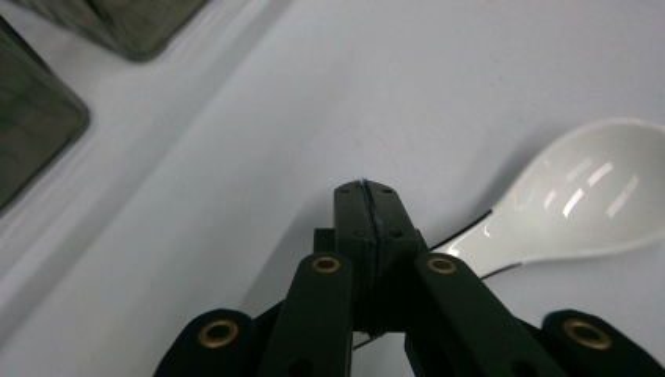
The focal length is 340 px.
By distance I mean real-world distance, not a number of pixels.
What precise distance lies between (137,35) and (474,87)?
0.136 meters

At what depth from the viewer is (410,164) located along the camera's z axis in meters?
0.129

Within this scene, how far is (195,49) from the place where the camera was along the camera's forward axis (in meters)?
0.143

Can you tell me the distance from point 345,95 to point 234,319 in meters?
0.103

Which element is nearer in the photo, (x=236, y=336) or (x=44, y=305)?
(x=236, y=336)

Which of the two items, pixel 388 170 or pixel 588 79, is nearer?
pixel 388 170

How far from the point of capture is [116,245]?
111 millimetres

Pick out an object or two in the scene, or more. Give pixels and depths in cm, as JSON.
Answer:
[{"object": "spoon", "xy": [585, 195], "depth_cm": 12.7}]

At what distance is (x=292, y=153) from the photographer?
127mm

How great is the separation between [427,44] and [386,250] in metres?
0.113

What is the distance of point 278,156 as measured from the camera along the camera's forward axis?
4.99 inches

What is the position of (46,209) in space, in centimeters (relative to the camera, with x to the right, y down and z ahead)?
(-9.7, 0.7, 11.4)

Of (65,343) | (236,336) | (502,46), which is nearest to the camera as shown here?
(236,336)

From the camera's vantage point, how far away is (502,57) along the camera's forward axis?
151mm

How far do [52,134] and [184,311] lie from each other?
0.075m

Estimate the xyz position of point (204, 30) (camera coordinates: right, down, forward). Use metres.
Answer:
(-0.055, -0.068, 0.147)

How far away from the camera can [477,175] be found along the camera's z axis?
5.08 inches

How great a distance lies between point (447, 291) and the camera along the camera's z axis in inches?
2.46
